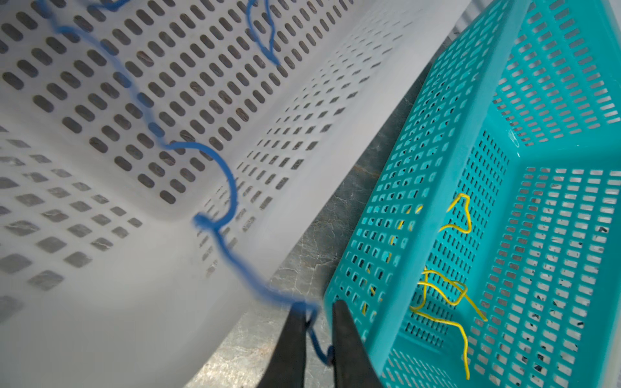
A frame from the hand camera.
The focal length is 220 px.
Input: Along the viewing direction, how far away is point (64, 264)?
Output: The camera is 8 centimeters from point (64, 264).
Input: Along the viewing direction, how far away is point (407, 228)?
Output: The camera is 13 centimeters from point (407, 228).
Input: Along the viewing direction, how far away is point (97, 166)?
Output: The camera is 13 centimeters from point (97, 166).
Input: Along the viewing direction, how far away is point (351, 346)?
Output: The camera is 7 centimeters from point (351, 346).
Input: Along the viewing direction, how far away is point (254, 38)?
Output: The camera is 17 centimeters from point (254, 38).
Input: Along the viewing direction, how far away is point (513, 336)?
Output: The camera is 23 centimeters from point (513, 336).
